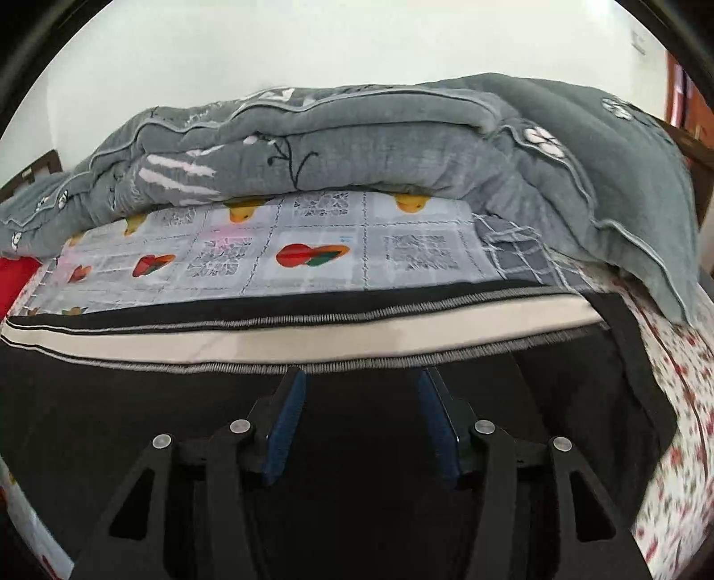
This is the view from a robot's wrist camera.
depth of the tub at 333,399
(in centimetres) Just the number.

no tub visible

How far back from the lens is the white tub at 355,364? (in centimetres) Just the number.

not in view

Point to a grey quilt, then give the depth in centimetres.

357,143, 30.3 cm

